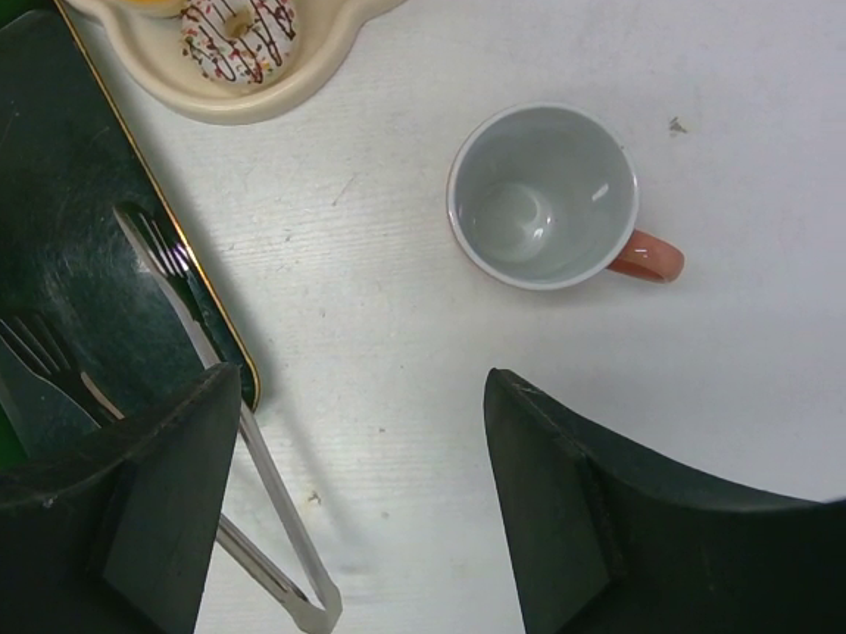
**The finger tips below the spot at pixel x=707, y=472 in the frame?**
no

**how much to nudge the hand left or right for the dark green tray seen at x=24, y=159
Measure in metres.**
left by 0.225

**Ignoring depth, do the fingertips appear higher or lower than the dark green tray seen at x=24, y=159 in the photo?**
lower

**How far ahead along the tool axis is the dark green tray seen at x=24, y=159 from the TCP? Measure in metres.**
0.233

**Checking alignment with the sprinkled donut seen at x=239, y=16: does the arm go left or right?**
left

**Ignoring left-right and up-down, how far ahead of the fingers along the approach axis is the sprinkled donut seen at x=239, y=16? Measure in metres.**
0.257

